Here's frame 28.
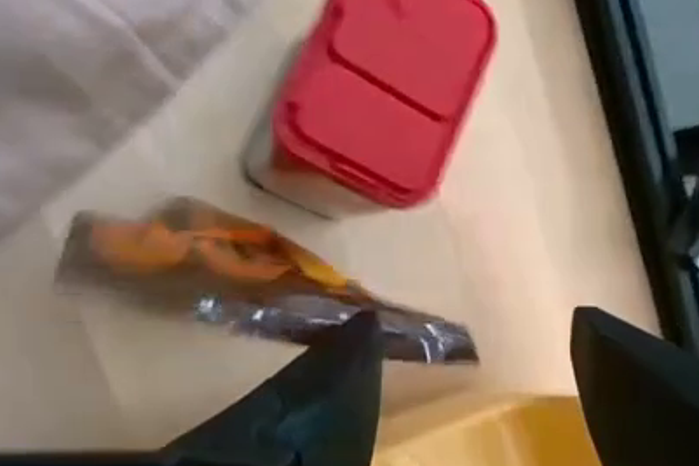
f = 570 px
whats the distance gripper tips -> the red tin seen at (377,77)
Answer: ~8.2 cm
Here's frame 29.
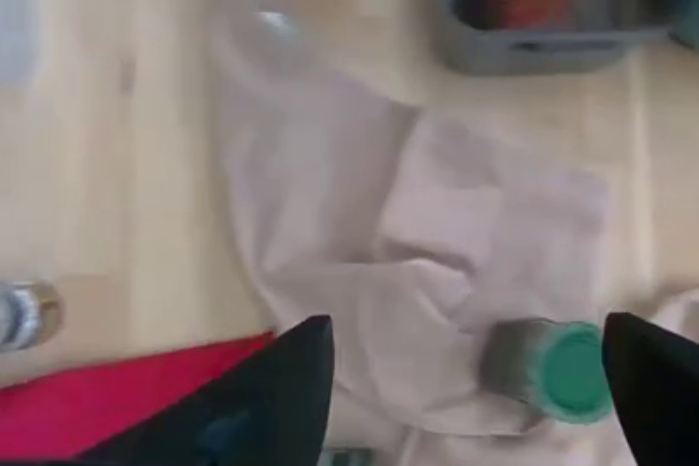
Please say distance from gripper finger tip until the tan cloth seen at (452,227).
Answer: ~23.8 cm
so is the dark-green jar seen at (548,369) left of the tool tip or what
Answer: no
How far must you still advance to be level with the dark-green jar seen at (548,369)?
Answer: ~12.2 cm
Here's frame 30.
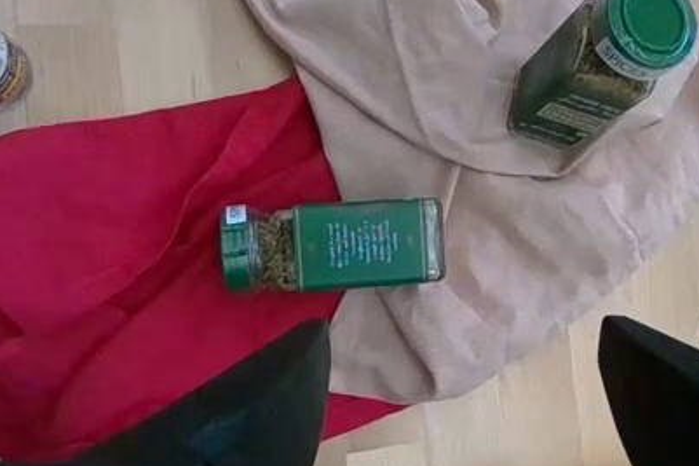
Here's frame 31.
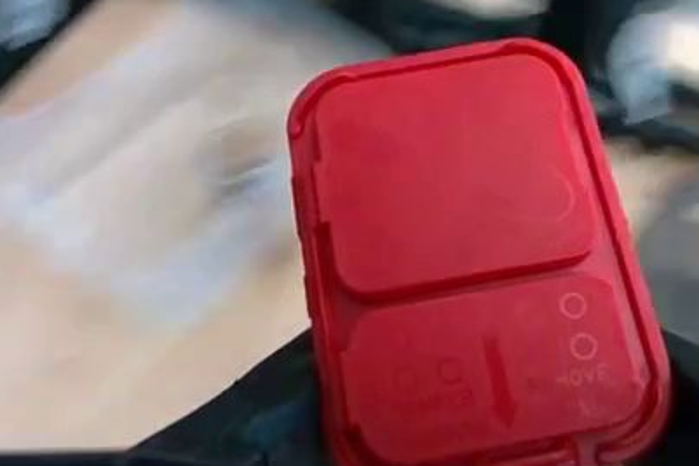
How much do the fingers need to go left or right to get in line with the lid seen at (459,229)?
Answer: 0.4 cm to the left
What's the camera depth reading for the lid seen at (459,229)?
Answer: ~8.4 cm
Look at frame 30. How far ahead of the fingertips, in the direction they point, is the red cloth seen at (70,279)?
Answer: ~14.3 cm
